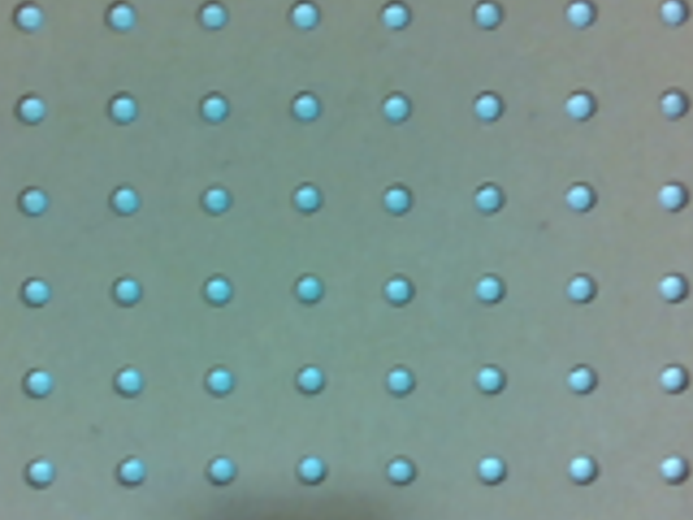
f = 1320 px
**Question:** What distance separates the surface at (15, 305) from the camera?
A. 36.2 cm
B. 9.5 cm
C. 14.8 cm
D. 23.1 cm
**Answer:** A

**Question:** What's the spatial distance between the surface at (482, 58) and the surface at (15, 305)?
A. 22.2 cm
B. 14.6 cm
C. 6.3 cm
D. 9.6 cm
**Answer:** B

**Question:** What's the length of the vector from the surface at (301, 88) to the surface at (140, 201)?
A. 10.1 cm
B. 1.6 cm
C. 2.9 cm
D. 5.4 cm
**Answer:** D

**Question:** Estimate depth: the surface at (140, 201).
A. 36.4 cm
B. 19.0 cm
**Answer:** A

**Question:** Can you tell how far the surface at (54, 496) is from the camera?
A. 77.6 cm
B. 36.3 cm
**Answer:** B

